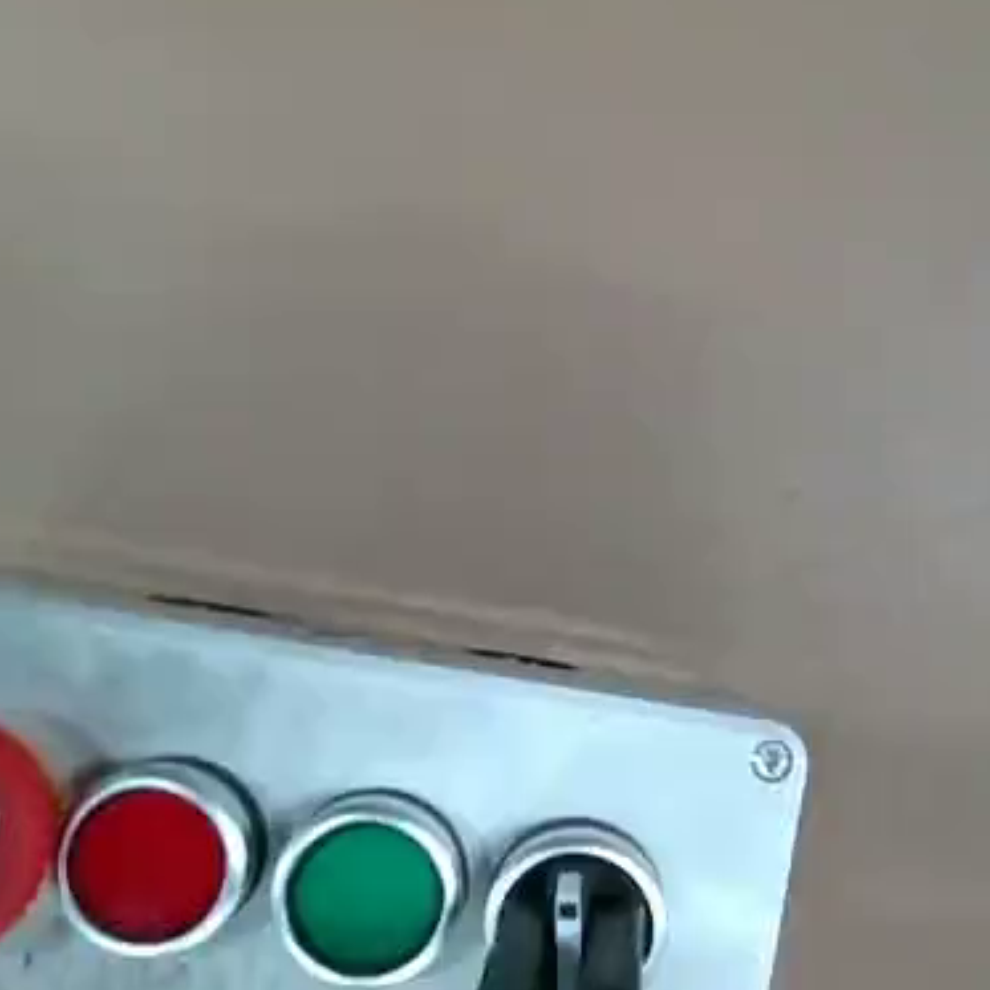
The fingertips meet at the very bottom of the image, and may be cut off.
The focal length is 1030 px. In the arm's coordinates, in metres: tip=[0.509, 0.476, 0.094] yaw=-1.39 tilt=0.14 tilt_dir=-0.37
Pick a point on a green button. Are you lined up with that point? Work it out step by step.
Green button: pixel (362, 898)
Going straight down, the gripper lands at: (574, 822)
Offset right in the picture ≈ -0.033 m
Offset up in the picture ≈ 0.007 m (as if seen from straight overhead; perspective puts the point's pixel below the landing spot)
Picture right, in the arm's axes = (cos(yaw), sin(yaw)) = (cos(-1.39), sin(-1.39)) = (0.180, -0.984)
Picture up, in the arm's axes = (-sin(yaw), cos(yaw)) = (0.984, 0.180)
Move = offset right * picture right + offset up * picture up = -0.033 * (0.180, -0.984) + 0.007 * (0.984, 0.180) = (0.001, 0.034) m
Target = tip + move = (0.509, 0.476) + (0.001, 0.034) = (0.510, 0.510) m
Length of the move = sqrt(0.001^2 + 0.034^2) = 0.034 m
Lined up (within 0.02 m)? 0.034 >= 0.02, so no
